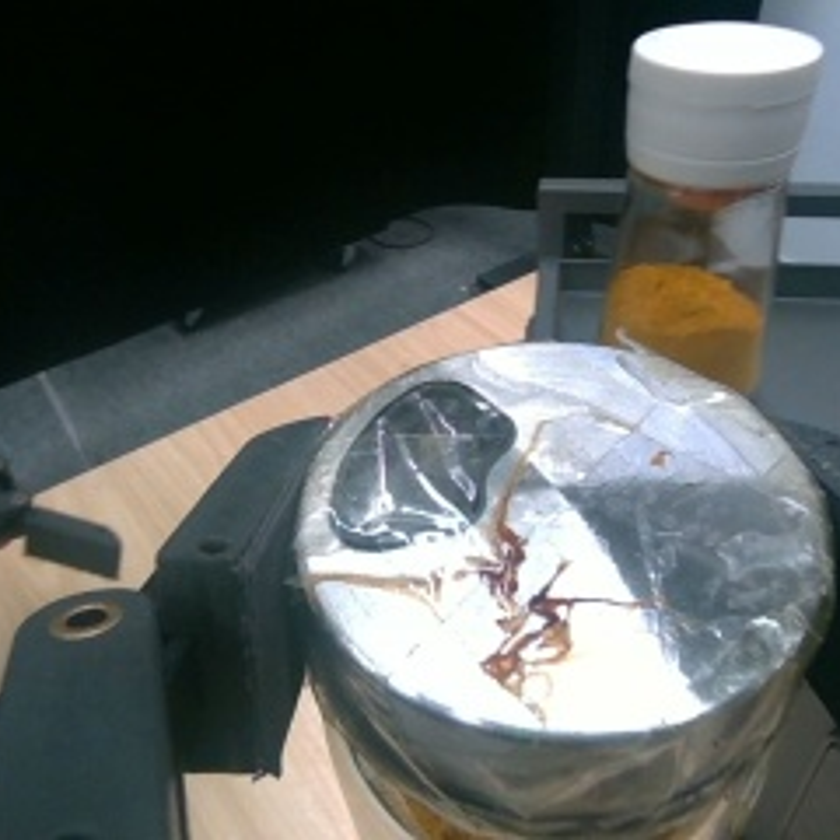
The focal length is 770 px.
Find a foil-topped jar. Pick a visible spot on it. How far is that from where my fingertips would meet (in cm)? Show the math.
Where the fingertips would meet: at (535, 464), depth ~ 11.2 cm
Foil-topped jar: at (565, 561), depth ~ 7.2 cm
Forward = object depth - fingertip depth = 7.2 - 11.2 = -4.0 cm
Right of the fingertips ~ 0.0 cm
Down from the fingertips ~ 0.7 cm
Straight-line distance = sqrt(forward**2 + right**2 + down**2) = sqrt((-4.0)**2 + 0.0**2 + 0.7**2) = 4.1 cm
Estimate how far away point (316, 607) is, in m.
0.070
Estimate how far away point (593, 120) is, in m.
1.544
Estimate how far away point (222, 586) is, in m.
0.067
